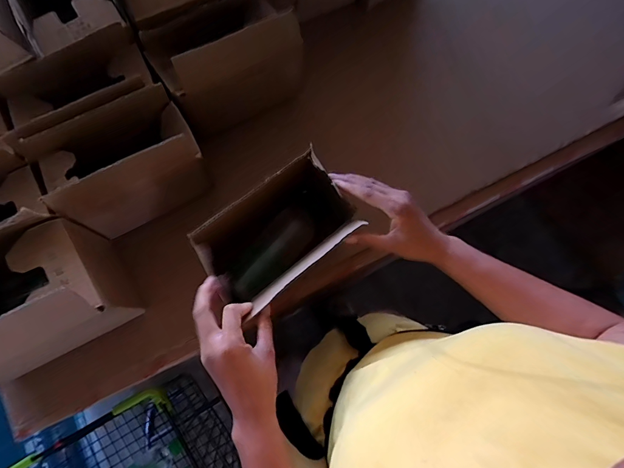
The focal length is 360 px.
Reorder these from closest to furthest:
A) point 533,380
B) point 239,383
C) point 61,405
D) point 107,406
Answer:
point 533,380
point 239,383
point 61,405
point 107,406

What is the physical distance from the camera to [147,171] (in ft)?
1.465

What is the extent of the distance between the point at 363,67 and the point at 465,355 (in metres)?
0.814

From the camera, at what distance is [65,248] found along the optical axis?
1.320ft

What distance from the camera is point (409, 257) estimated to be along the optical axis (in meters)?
0.436

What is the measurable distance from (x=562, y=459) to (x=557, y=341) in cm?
9.4

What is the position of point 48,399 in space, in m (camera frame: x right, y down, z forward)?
(-0.399, 0.250, 0.504)

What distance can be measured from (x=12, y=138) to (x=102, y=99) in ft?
0.386

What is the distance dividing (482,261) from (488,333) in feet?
0.538

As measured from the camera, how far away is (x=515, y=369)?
0.850 ft

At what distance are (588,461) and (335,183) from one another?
1.072 feet

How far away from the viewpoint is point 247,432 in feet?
1.155

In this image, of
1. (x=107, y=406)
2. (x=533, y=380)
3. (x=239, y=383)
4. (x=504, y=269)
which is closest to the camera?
(x=533, y=380)

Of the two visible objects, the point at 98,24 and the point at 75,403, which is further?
the point at 75,403

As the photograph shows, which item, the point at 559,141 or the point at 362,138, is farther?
the point at 362,138

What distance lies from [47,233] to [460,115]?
899 mm

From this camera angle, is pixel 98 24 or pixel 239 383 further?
pixel 98 24

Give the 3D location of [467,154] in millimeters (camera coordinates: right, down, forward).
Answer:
(414, -215, 1018)

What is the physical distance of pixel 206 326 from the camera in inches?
14.35

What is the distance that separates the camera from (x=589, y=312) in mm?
413

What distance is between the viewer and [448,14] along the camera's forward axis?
1.194m

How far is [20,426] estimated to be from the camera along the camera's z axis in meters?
0.501

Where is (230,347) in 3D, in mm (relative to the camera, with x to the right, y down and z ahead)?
(-81, 110, 341)
